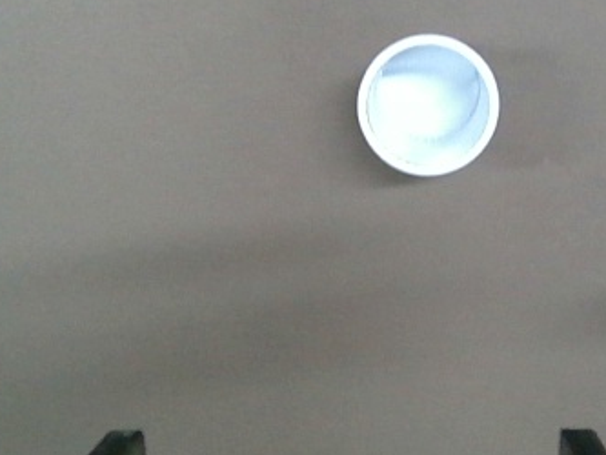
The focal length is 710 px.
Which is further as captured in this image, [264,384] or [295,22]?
[264,384]

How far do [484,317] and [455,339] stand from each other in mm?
32

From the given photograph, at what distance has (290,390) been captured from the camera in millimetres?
633

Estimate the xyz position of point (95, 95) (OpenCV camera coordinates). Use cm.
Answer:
(-16.4, -10.6, 58.1)

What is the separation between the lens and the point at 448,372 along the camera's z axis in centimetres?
60.5

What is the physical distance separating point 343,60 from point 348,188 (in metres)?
0.101

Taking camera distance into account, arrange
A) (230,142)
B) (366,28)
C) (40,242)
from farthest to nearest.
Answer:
(40,242), (230,142), (366,28)

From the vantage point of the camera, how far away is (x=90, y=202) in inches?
24.00

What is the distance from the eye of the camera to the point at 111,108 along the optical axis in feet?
1.909

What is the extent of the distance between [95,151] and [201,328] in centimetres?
17.3

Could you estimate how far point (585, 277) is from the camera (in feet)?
1.842

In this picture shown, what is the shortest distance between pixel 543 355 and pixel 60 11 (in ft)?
1.580

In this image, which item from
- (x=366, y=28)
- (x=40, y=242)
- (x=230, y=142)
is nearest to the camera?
(x=366, y=28)

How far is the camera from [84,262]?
627 millimetres

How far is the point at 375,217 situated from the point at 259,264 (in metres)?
0.107

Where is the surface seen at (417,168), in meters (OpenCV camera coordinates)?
(0.078, -0.040, 0.468)

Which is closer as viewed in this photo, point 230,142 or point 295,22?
point 295,22

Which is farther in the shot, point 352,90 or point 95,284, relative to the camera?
point 95,284

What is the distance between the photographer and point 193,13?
21.61 inches

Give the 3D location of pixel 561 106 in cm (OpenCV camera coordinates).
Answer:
(20.0, -9.4, 52.5)

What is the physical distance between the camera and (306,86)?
1.810 ft

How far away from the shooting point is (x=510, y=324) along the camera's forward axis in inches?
22.97

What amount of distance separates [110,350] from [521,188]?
1.260 ft
